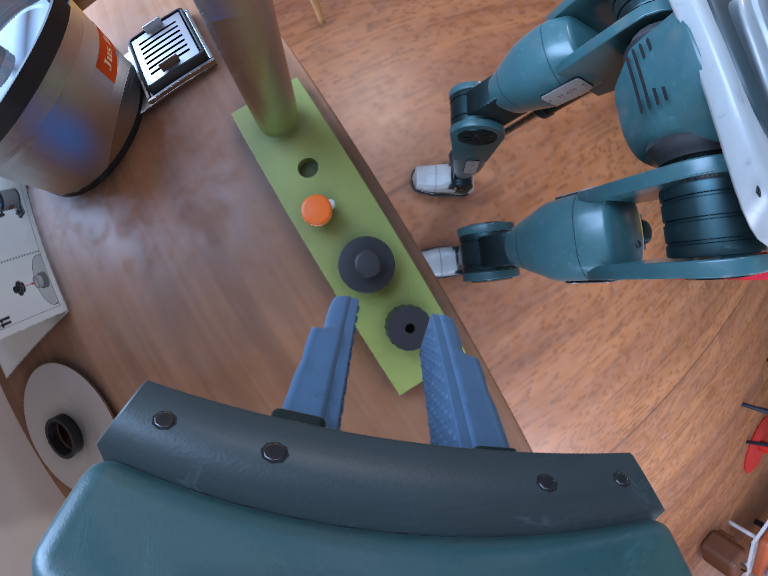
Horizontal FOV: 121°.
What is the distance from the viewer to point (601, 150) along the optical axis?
1.18 metres

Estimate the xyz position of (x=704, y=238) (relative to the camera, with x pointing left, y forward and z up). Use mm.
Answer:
(-271, 221, 42)

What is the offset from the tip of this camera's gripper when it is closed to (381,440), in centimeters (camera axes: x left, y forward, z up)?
(0.3, -8.9, -1.2)

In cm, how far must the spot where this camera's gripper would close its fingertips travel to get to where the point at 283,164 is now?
25.1

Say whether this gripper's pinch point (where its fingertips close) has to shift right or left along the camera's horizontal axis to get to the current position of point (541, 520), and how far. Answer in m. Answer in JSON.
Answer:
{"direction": "right", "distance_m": 0.024}

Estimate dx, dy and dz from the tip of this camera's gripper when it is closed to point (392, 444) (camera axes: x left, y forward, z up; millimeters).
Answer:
(1, -90, -13)

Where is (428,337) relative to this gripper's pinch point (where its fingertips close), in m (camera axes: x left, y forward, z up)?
(-0.015, -0.010, -0.004)

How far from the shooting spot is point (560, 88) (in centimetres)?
38.9

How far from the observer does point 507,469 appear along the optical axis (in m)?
0.06

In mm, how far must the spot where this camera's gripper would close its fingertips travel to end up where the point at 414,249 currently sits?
228

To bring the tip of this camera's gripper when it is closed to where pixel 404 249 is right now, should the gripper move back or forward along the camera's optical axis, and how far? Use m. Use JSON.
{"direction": "forward", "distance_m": 0.198}

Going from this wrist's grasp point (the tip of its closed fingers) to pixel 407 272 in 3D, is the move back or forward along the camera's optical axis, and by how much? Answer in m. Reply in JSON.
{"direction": "forward", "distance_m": 0.199}

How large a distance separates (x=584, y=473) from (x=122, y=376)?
446mm

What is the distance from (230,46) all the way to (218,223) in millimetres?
206

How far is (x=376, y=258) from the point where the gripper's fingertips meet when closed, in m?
0.16

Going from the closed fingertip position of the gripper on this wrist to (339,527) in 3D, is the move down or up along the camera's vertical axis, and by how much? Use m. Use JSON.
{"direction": "down", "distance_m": 0.020}

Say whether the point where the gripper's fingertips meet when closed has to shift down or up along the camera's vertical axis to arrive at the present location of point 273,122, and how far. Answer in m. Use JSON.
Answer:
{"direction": "up", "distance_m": 0.167}

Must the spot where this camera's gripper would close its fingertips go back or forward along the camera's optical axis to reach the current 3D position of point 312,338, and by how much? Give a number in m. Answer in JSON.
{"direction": "back", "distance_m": 0.041}

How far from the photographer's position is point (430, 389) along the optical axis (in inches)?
4.85

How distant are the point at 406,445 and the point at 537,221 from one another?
42.7cm
